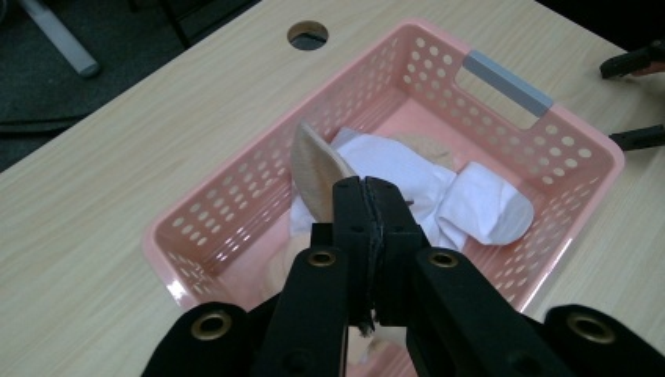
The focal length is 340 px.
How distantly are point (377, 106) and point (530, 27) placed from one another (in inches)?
9.48

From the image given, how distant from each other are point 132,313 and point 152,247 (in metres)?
0.104

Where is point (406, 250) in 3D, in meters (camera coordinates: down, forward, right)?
(0.015, 0.084, 0.018)

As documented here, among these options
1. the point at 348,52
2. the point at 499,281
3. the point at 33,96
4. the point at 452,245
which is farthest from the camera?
the point at 33,96

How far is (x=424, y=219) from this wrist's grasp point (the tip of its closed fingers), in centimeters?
19.0

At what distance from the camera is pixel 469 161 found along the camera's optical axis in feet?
1.122

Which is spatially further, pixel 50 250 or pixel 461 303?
pixel 50 250

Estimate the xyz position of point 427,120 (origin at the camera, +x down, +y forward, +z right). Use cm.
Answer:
(-7.3, 36.1, 10.0)

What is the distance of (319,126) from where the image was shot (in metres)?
0.308

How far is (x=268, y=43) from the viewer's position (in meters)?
0.405

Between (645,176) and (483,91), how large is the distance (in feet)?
0.594

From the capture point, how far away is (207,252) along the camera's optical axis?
296mm

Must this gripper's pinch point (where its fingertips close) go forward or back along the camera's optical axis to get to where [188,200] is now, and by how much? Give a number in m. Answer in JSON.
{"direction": "forward", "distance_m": 0.121}

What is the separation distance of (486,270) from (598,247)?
0.379ft

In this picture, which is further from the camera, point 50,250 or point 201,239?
point 50,250

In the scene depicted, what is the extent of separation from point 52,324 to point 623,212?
523mm

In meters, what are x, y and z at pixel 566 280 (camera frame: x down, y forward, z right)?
(0.082, 0.301, 0.209)

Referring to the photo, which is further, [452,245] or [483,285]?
[452,245]

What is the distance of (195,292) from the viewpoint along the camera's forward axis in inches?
8.40

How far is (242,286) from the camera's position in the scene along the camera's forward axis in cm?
29.0

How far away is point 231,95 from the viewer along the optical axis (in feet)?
1.224

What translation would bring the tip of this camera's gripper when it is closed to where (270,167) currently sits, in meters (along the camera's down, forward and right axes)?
(-0.026, 0.178, -0.063)

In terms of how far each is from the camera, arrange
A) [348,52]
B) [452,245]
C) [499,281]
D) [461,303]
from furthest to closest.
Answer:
[348,52]
[452,245]
[499,281]
[461,303]

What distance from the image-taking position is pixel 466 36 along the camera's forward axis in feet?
1.362

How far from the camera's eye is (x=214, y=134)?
0.353 metres

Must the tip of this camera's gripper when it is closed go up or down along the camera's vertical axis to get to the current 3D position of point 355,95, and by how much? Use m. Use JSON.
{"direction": "up", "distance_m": 0.096}

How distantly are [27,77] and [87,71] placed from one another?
0.767 ft
